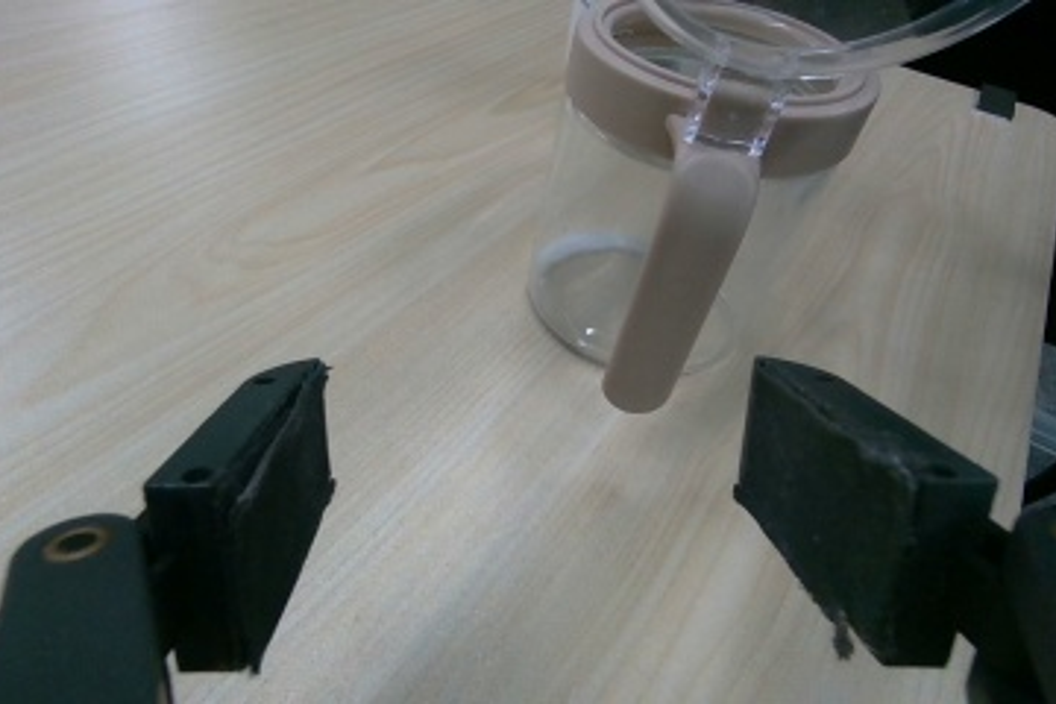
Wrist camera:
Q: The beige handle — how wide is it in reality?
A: 17 millimetres
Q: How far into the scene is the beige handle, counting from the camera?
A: 129 millimetres
